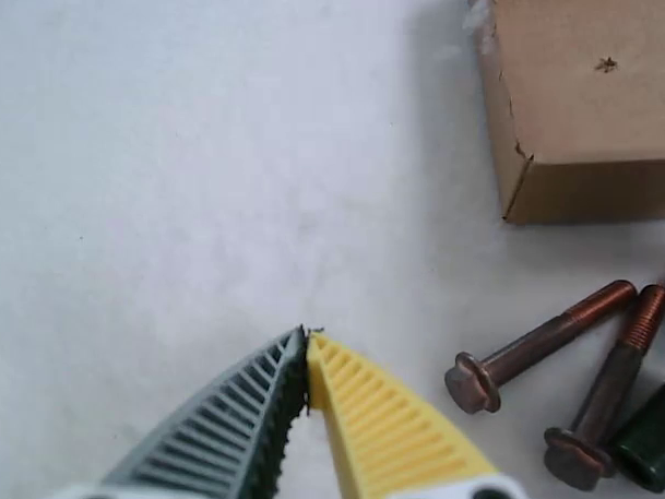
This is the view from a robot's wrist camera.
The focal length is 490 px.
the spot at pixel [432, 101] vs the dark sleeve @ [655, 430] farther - The spot at pixel [432, 101].
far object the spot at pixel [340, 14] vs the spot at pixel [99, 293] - The spot at pixel [340, 14].
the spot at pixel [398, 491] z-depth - 8.1cm.
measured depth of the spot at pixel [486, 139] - 22.3cm.
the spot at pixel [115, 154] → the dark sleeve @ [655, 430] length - 24.5cm.
